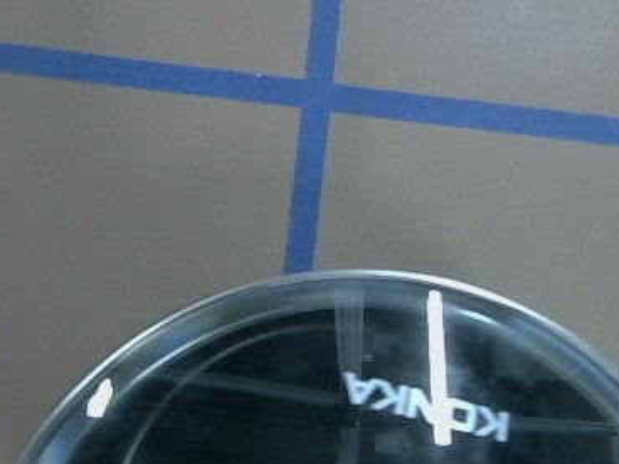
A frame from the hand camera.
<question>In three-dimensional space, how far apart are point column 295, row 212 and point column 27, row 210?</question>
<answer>About 9.0 centimetres.</answer>
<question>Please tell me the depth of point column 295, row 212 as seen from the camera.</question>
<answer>About 26.9 centimetres.</answer>
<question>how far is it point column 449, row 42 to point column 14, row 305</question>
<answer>About 17.4 centimetres.</answer>
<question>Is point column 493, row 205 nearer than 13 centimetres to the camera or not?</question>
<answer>No.</answer>
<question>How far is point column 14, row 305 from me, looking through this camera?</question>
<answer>About 26.3 centimetres.</answer>
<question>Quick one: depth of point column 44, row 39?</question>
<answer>About 27.4 centimetres.</answer>
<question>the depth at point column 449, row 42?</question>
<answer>About 27.7 centimetres.</answer>
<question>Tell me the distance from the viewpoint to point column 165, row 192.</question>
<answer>About 26.9 centimetres.</answer>
